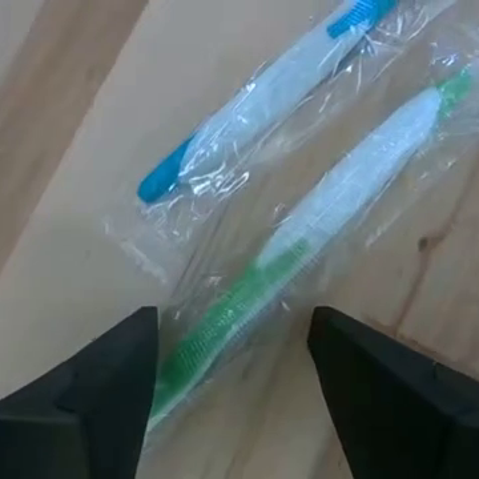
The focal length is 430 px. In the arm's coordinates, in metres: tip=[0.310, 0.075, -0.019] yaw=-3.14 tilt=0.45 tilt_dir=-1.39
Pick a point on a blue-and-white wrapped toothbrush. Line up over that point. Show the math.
Blue-and-white wrapped toothbrush: at (257, 99)
Where the gripper would land: (244, 318)
Offset right in the picture ≈ 0.004 m
Offset up in the picture ≈ 0.053 m
Picture right, in the arm's axes = (cos(yaw), sin(yaw)) = (cos(-3.14), sin(-3.14)) = (-1.000, -0.002)
Picture up, in the arm's axes = (-sin(yaw), cos(yaw)) = (0.002, -1.000)
Move = offset right * picture right + offset up * picture up = 0.004 * (-1.000, -0.002) + 0.053 * (0.002, -1.000) = (-0.004, -0.053) m
Target = tip + move = (0.310, 0.075) + (-0.004, -0.053) = (0.306, 0.022) m
Length of the move = sqrt((-0.004)^2 + (-0.053)^2) = 0.053 m
Lined up to begin with (within 0.02 m)? 0.053 >= 0.02, so no
